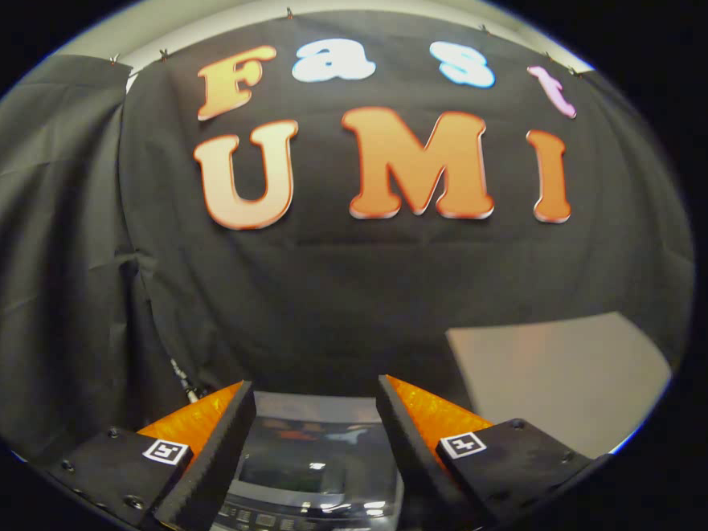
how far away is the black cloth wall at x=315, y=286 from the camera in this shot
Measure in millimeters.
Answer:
About 679 mm.
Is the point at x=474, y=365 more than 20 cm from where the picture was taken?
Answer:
Yes.
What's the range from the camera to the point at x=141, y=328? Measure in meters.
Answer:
About 0.592 m.
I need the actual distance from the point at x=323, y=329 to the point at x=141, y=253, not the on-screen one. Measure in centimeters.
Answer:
About 63.3 cm.
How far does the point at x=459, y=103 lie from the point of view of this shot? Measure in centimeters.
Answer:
About 52.6 cm.
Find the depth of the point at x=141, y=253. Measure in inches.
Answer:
About 24.7 in.
